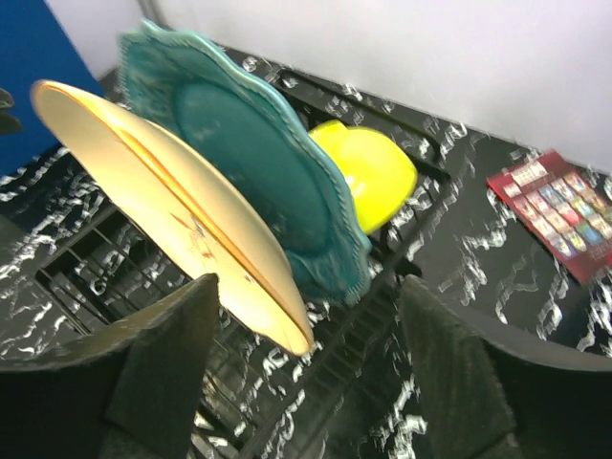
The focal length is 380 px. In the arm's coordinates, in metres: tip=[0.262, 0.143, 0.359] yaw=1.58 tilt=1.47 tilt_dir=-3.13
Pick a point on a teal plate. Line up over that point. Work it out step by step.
Teal plate: at (182, 83)
Going straight down, the gripper lands at: (309, 308)
Offset right in the image ≈ -0.070 m
Offset up in the image ≈ 0.123 m
Image right, in the arm's axes = (cos(yaw), sin(yaw)) = (cos(1.58), sin(1.58)) = (-0.009, 1.000)
Image up, in the arm's axes = (-sin(yaw), cos(yaw)) = (-1.000, -0.009)
Move = offset right × image right + offset up × image up = -0.070 × (-0.009, 1.000) + 0.123 × (-1.000, -0.009) = (-0.122, -0.071) m
Target = tip + move = (0.262, 0.143) + (-0.122, -0.071) = (0.140, 0.072) m
Distance to move = √((-0.122)² + (-0.071)²) = 0.141 m
Lined up to begin with (within 0.02 m)? 0.141 ≥ 0.02, so no
